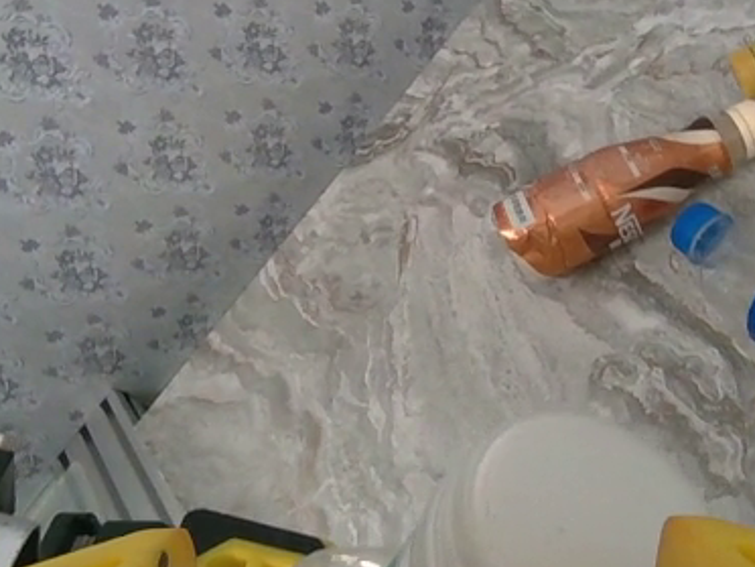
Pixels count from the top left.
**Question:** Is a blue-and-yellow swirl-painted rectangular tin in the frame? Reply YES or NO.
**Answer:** NO.

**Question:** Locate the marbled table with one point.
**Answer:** (x=437, y=362)

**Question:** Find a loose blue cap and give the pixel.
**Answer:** (x=701, y=230)

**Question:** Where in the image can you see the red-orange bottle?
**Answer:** (x=620, y=190)

